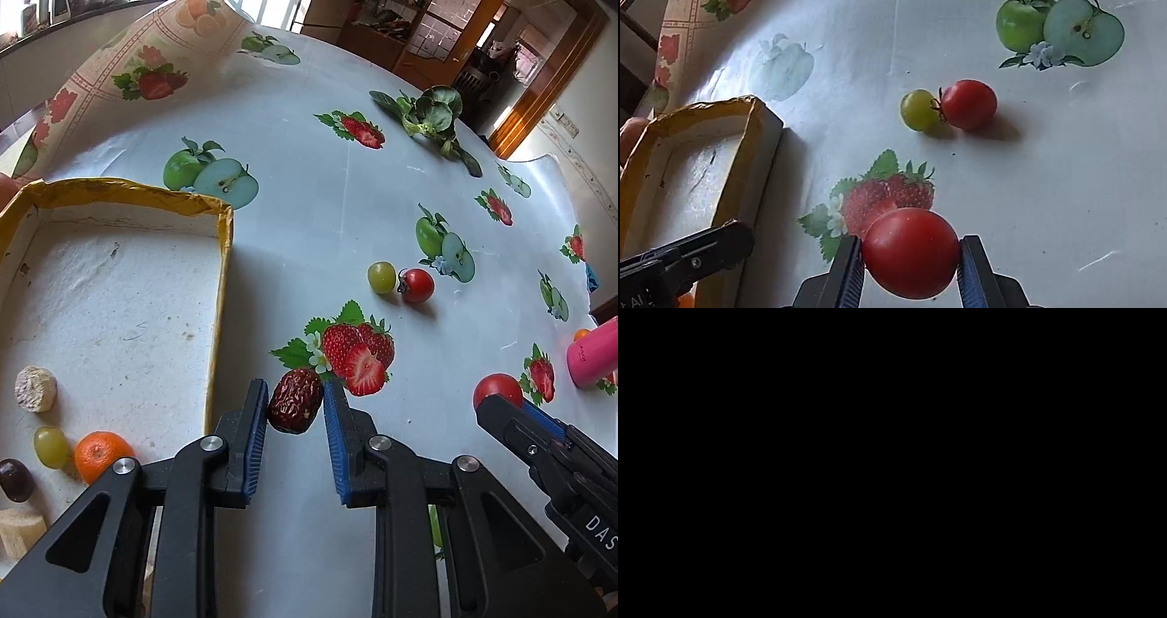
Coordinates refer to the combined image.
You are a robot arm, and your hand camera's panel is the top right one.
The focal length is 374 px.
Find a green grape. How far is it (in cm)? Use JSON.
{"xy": [919, 109], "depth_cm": 23.3}
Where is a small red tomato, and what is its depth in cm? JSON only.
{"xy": [968, 104], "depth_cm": 21.3}
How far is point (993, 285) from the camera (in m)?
0.088
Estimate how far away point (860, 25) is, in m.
0.311
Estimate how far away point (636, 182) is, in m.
0.321
